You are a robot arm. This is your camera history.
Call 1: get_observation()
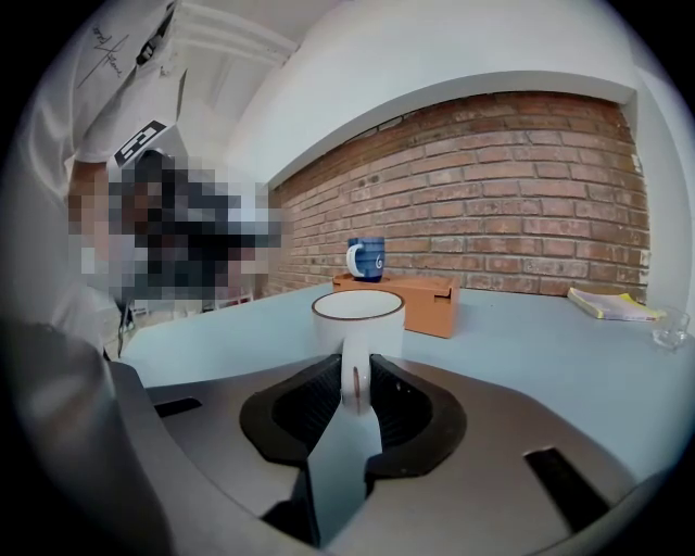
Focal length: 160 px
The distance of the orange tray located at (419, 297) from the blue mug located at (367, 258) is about 11.9 centimeters.
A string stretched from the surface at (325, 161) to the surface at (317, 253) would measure 52.6 centimeters.
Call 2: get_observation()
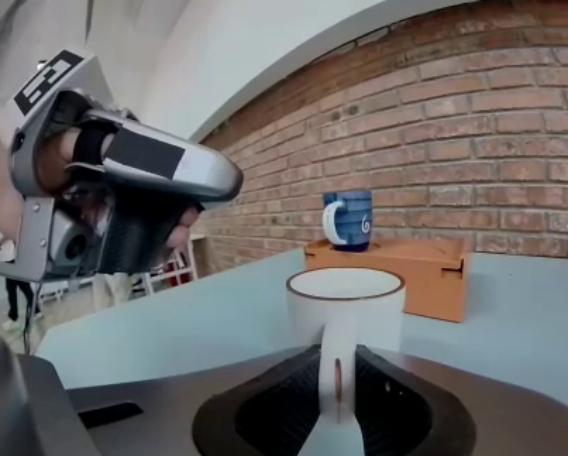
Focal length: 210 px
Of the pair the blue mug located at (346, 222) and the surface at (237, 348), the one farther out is the blue mug located at (346, 222).
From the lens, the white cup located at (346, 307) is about 10.6 centimeters away.
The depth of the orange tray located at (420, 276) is 20.6 centimeters.
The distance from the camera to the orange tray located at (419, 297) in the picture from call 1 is 24.0 centimeters.
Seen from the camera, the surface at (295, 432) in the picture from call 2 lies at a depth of 7.0 centimeters.
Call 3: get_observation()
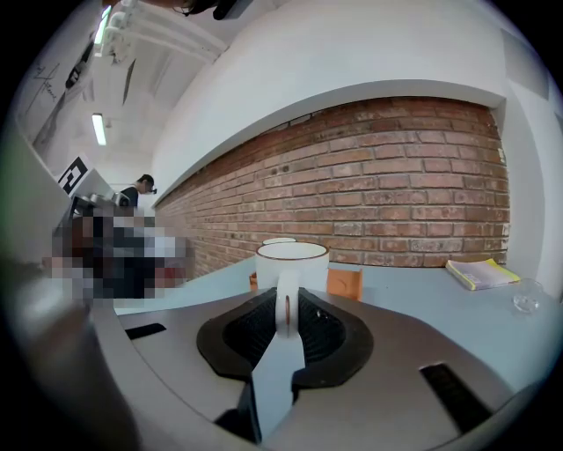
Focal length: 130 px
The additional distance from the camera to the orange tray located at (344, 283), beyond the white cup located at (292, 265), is 13.9 centimeters.
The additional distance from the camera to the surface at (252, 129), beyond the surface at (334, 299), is 49.3 centimeters.
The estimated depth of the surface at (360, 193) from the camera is 46.1 centimeters.
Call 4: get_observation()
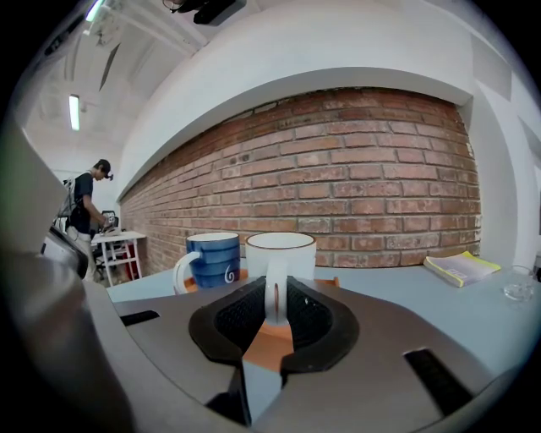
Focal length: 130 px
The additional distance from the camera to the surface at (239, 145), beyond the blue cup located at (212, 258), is 39.2 centimeters.
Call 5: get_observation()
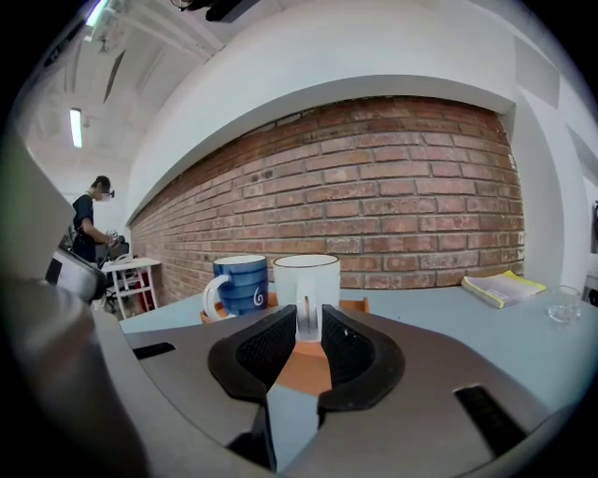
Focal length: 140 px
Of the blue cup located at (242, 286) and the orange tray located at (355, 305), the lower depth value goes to the blue cup.
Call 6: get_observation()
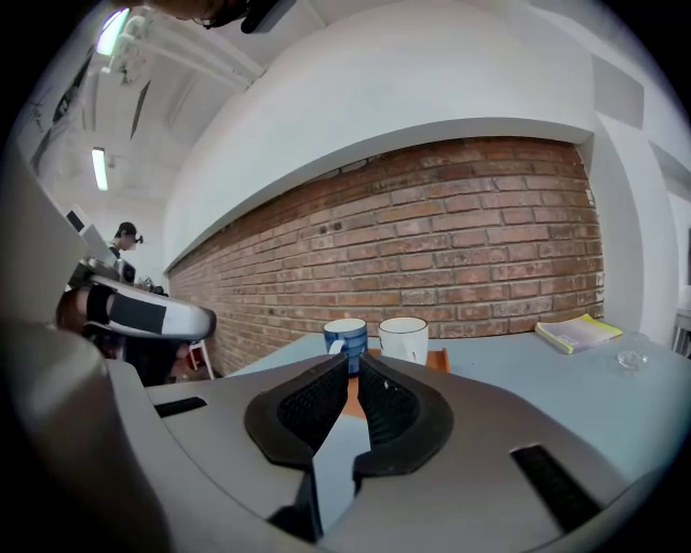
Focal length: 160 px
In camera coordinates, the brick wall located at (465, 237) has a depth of 44.1 centimeters.
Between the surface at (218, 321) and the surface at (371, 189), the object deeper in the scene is the surface at (218, 321).
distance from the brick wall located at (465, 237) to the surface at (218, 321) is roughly 172.1 centimeters
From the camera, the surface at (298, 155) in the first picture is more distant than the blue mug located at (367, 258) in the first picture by 41.8 centimeters.
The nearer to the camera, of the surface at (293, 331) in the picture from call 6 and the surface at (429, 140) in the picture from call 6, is the surface at (429, 140) in the picture from call 6.
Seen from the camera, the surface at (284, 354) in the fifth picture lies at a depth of 8.5 centimeters.
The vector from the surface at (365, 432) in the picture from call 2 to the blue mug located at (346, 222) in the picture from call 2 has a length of 24.9 centimeters.
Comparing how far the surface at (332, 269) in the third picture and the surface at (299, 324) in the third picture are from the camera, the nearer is the surface at (299, 324) in the third picture.
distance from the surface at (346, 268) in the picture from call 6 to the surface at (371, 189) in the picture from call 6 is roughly 31.2 centimeters
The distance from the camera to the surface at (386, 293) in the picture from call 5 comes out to 37.0 centimeters.
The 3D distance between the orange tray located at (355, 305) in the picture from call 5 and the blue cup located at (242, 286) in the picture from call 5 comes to 17.1 centimeters.
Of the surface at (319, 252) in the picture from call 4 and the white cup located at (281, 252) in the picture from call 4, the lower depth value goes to the white cup located at (281, 252) in the picture from call 4.
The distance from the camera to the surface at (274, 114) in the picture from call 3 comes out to 48.5 centimeters.
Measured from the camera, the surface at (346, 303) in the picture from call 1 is 15.1 centimeters away.
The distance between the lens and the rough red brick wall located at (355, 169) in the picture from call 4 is 36.4 centimeters.
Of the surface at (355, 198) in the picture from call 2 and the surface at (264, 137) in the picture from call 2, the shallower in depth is the surface at (355, 198) in the picture from call 2.
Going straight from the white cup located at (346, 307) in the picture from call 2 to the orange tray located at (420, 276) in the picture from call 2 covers 15.8 centimeters.
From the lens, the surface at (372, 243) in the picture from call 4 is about 34.7 centimeters away.
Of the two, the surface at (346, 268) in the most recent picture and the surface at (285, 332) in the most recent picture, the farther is the surface at (285, 332) in the most recent picture.
